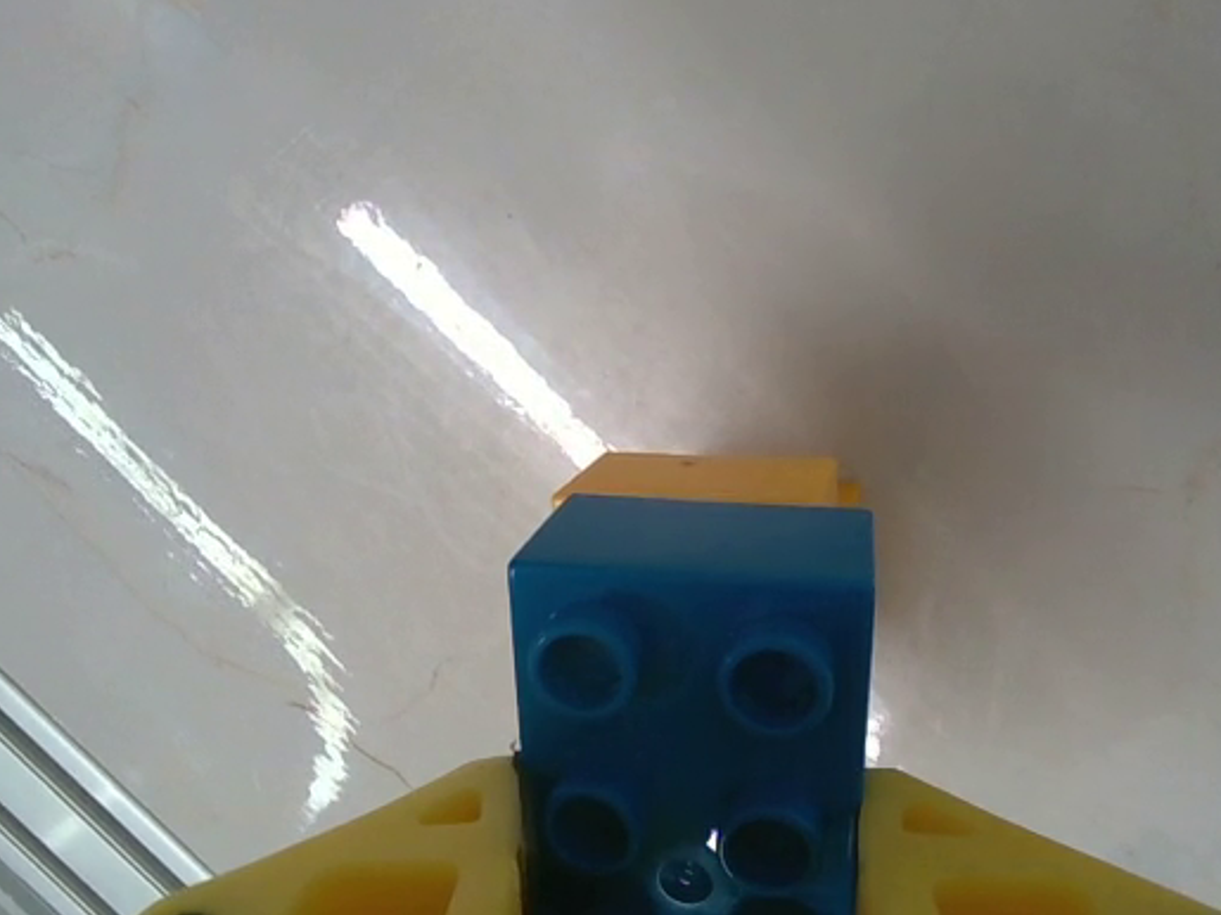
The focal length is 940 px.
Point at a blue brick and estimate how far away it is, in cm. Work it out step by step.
Position in the image: (693, 636)
Endpoints: (522, 773), (861, 773)
Size in pixels = 861 - 522 = 339 px
Physical size ≈ 3.0 cm
Depth = focal length * physical size / size in pixels = 940 * 3.0 / 339 = 8.3 cm
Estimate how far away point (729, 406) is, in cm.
16.0
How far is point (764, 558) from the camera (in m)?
0.079
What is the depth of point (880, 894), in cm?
6.7
